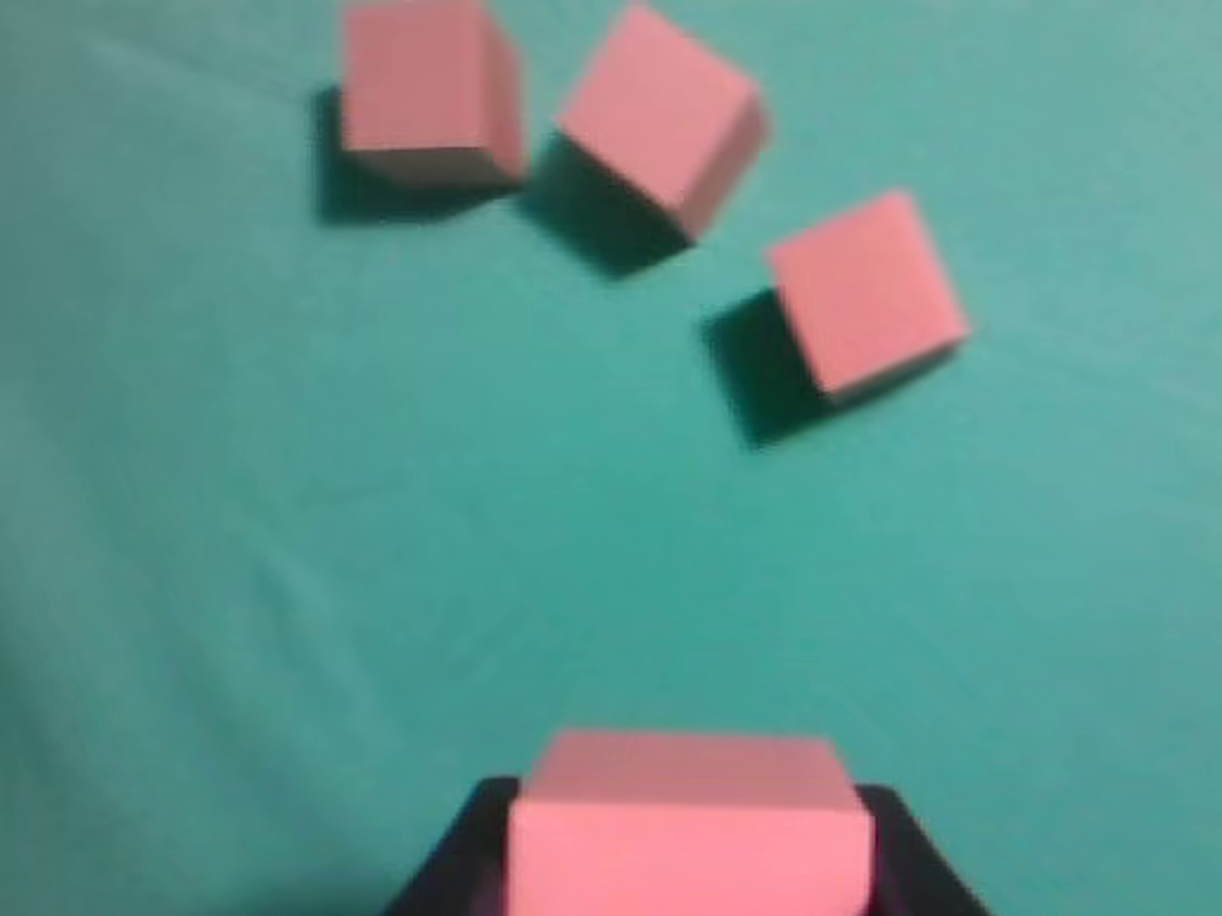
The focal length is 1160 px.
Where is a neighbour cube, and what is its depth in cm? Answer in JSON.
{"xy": [864, 290], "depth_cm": 22.8}
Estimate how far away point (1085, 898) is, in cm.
25.0
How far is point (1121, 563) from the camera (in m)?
0.247
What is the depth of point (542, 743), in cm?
27.0
